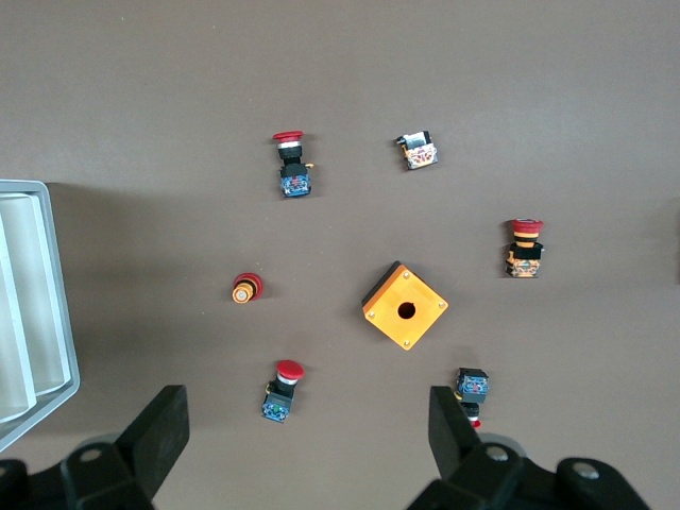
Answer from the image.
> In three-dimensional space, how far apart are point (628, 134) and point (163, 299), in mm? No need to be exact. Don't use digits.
six hundred fifty millimetres
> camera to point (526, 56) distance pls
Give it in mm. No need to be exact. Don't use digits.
five hundred ten millimetres
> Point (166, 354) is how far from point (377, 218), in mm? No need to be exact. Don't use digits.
three hundred forty-three millimetres
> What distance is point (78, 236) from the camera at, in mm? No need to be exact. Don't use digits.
five hundred thirty-two millimetres
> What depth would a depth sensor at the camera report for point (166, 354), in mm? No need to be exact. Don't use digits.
five hundred sixty-four millimetres
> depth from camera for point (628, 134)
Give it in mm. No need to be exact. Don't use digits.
five hundred thirty-one millimetres
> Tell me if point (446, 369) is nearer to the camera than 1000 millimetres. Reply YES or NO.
YES
